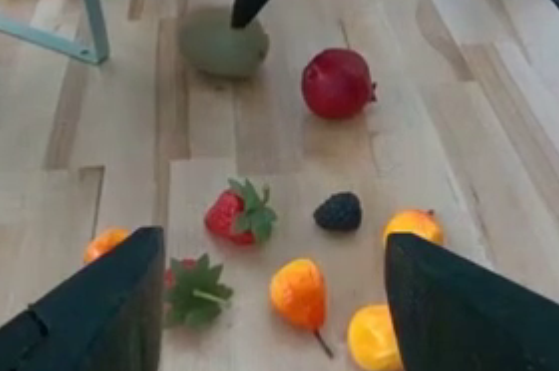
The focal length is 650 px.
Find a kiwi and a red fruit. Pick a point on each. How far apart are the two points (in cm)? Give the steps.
Kiwi: at (226, 50), depth ≈ 46.7 cm
Red fruit: at (338, 88), depth ≈ 42.4 cm
Difference across the image ≈ 7.9 cm
Depth difference = 46.7 - 42.4 = 4.3 cm
Total distance = √(difference across the image² + depth difference²) = √(7.9² + 4.3²) = 9.0 cm
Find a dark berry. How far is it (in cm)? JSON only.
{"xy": [338, 216], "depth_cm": 36.4}
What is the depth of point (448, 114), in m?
0.443
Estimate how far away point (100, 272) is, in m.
0.087
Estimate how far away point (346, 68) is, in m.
0.424
